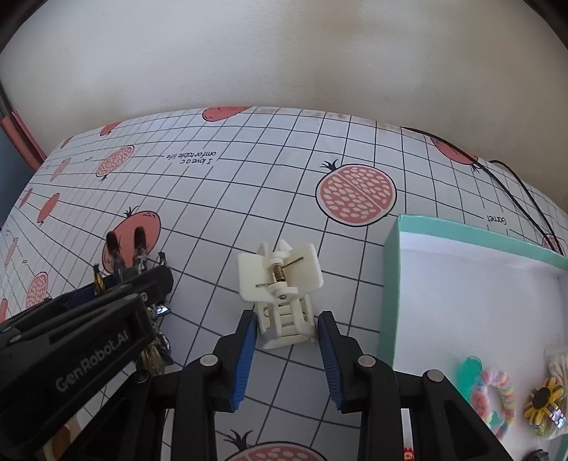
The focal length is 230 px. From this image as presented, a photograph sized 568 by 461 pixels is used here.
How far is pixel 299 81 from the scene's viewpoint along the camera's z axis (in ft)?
0.932

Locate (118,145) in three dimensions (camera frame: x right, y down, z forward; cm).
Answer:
(-26.0, -14.4, 28.5)

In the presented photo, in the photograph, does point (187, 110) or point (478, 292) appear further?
point (187, 110)

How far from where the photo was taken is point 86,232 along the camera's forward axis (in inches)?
7.44

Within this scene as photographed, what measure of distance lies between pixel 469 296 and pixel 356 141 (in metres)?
0.170

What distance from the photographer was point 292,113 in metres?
0.247

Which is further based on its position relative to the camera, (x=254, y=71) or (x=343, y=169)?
(x=254, y=71)

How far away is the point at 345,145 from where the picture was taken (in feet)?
0.685

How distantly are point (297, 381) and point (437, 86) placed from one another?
348mm

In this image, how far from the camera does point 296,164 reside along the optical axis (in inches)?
7.78

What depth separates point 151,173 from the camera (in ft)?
0.724

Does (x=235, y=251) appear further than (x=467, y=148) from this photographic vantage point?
No

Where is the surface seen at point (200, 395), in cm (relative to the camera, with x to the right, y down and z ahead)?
(-2.4, 4.6, 5.1)

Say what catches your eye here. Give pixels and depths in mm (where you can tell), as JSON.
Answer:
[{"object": "sunflower clip", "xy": [544, 400]}, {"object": "teal-rimmed white box", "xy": [390, 292], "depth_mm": 112}, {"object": "black cable", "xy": [524, 188]}, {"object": "pastel hair tie", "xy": [493, 398]}]

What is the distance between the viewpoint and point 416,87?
0.226 metres

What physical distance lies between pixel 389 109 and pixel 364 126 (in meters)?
0.093

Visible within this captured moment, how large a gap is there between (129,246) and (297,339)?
158mm

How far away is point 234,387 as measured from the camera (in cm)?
6.0
